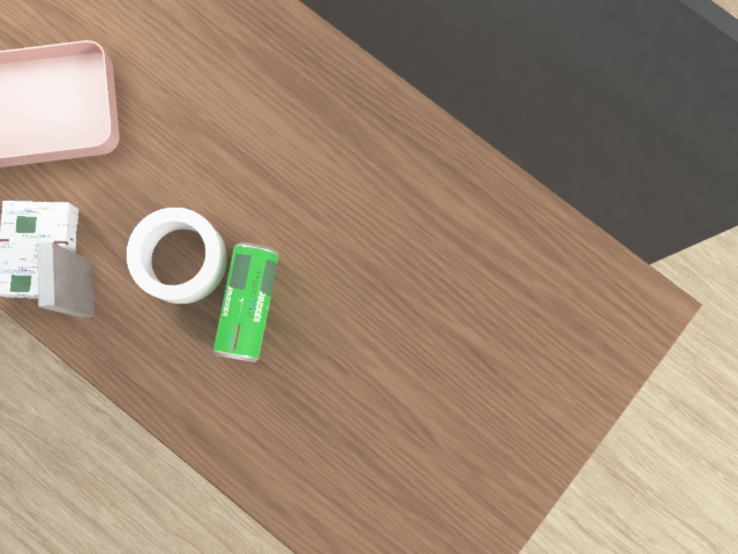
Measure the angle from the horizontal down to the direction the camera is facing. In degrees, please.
82°
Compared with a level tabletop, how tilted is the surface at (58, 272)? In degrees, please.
89°
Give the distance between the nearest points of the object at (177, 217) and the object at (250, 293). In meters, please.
0.01 m
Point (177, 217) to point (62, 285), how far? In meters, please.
0.15 m
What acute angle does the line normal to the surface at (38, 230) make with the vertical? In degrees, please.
0°
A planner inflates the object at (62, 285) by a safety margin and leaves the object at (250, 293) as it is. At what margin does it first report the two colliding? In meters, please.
0.16 m
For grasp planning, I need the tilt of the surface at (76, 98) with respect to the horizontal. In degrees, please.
0°
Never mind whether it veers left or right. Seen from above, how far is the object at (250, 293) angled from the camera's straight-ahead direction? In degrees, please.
9°
